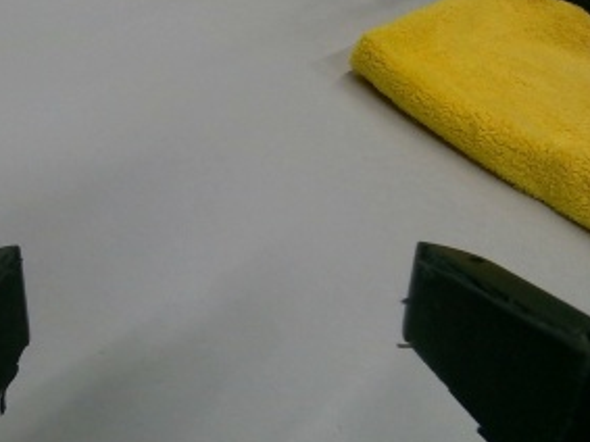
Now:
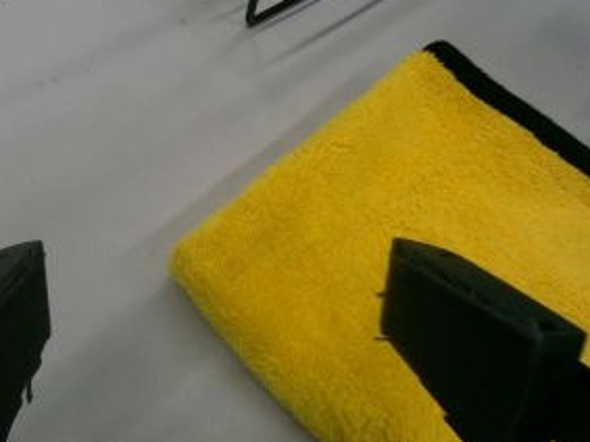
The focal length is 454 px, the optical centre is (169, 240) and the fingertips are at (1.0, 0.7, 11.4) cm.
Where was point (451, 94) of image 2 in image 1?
out of view
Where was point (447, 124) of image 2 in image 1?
[519, 9]
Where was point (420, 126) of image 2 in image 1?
[501, 9]
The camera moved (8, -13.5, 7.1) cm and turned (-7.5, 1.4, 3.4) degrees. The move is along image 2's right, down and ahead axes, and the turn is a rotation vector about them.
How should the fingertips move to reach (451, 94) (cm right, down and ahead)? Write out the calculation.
Match in image 1: out of view, so can't triangulate
Estimated depth ≈ 17.8 cm
Right of the camera ≈ 11.2 cm
Down from the camera ≈ -5.8 cm
Offset = (right, down, depth) - fingertips = (11.2, -5.8, 17.8) - (1.0, 0.7, 11.4) = (10.2, -6.5, 6.4) cm
Would the fingertips close on that exact spot? no
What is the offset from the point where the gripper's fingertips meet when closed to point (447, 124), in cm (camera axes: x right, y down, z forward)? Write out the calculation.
Match in image 1: (519, 9)
Lens distortion: small
Without the rotation = (519, 9) rotated by (7.5, -1.4, -3.4) degrees = (513, -88)
Disparity in y = -88 - 124 = -212 px
Pixels from centre = -88 - 240 = -328 px
Depth = (focal length × move down - pixels from centre × move ahead) / disparity = (454 × (-13.5) - (-328) × 7.1) / (-212) = (-6129 - (-2328.8)) / (-212) = -3800.2 / (-212) = 17.9 cm
Right of the camera = (x - centre x) × depth / focal length = (447 - 169) × 17.9 / 454 = 11.0 cm
Down from the camera = (y - centre y) × depth / focal length = (124 - 240) × 17.9 / 454 = -4.6 cm
Offset = (right, down, depth) - fingertips = (11.0, -4.6, 17.9) - (1.0, 0.7, 11.4) = (10.0, -5.3, 6.5) cm
Would the fingertips close on that exact spot? no
